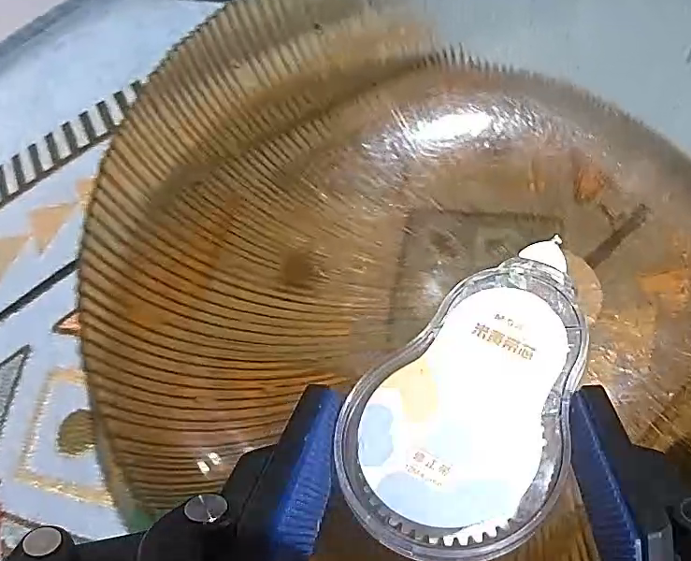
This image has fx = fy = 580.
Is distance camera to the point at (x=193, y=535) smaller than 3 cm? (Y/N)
N.
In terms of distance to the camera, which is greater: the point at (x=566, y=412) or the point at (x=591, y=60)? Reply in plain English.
Measured from the camera, the farther of the point at (x=566, y=412) and the point at (x=591, y=60) is the point at (x=591, y=60).
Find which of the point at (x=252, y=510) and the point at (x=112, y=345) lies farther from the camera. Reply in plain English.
Between the point at (x=252, y=510) and the point at (x=112, y=345), the one lying at greater depth is the point at (x=112, y=345).
